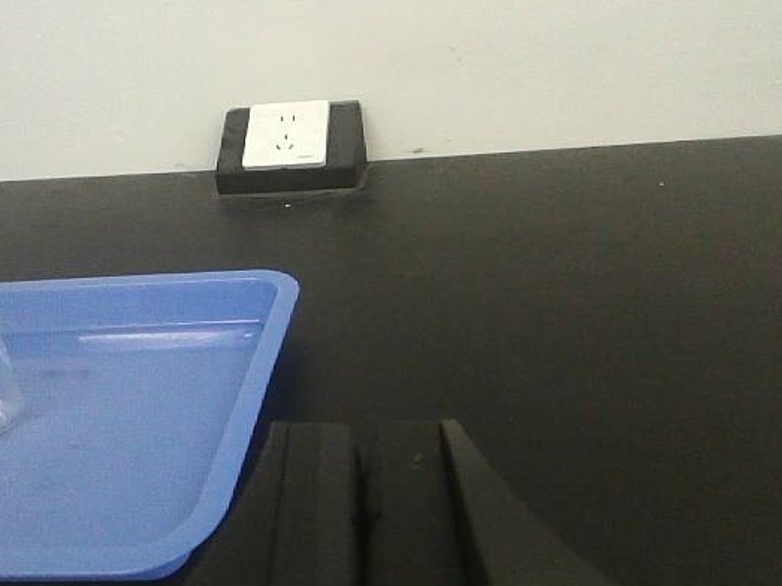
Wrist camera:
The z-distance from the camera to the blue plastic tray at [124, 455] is 39 cm.
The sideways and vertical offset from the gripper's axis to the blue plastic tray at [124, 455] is 12 cm to the left and 16 cm down.
